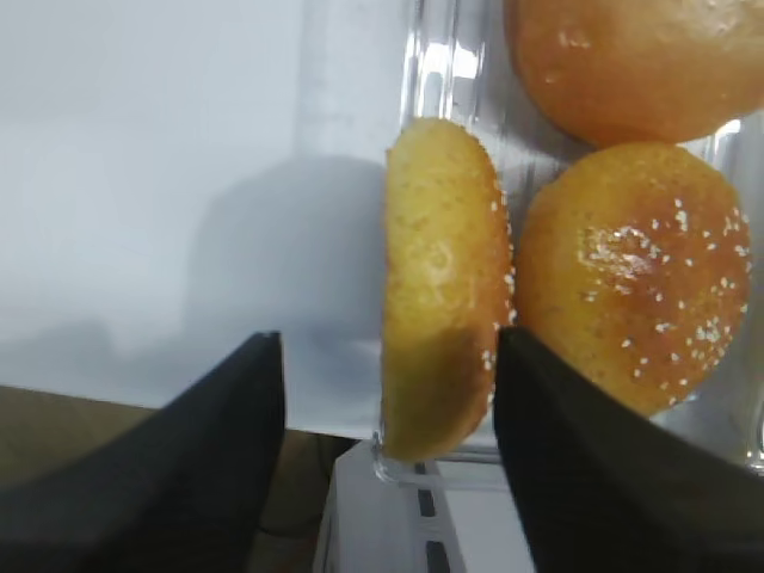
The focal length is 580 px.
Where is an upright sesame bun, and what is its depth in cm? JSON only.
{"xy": [444, 288], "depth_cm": 12.6}
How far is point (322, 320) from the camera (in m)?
0.220
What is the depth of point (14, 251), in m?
0.214
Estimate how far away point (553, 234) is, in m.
0.170
